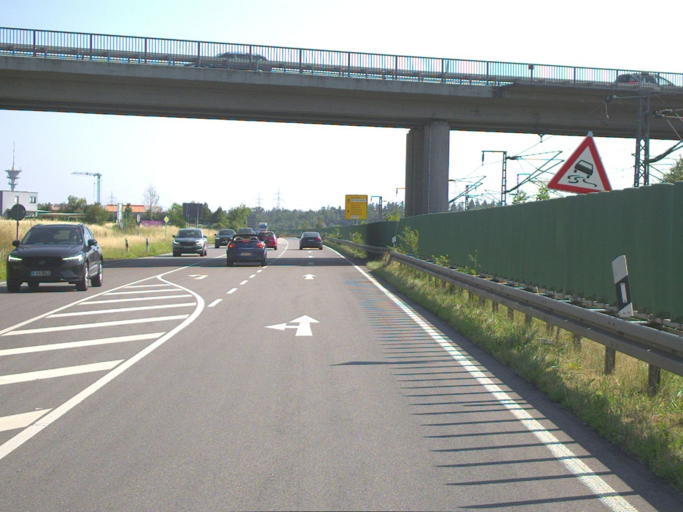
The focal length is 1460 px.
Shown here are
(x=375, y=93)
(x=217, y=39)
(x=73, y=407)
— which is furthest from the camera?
(x=375, y=93)

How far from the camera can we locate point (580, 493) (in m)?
8.55

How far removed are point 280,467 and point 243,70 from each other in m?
53.3

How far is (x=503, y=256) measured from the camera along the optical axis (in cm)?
2567

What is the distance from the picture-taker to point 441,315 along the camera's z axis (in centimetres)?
2570

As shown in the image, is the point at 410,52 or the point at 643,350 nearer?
the point at 643,350

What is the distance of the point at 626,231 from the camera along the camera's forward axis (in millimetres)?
14991

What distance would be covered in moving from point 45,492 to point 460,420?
4.19 m

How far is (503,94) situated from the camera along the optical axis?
67.0 meters

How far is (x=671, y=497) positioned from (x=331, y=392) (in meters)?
5.67

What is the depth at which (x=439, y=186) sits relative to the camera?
68.6 metres

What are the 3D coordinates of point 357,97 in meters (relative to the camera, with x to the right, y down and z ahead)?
(0.71, -7.11, 66.04)

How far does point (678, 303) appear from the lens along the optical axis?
511 inches

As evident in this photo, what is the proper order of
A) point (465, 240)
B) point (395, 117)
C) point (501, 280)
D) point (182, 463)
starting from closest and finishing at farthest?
1. point (182, 463)
2. point (501, 280)
3. point (465, 240)
4. point (395, 117)

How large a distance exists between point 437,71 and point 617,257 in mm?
52156

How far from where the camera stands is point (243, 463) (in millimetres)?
9471

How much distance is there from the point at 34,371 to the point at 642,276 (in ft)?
20.4

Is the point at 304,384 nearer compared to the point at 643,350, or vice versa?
the point at 643,350

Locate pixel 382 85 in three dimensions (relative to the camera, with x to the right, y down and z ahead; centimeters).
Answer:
(179, -749, 6457)

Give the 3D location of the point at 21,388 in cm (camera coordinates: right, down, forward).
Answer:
(-298, 123, 1363)

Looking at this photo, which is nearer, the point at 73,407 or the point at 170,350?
the point at 73,407

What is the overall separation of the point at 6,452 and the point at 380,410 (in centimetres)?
354

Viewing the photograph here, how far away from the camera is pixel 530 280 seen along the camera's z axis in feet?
73.0
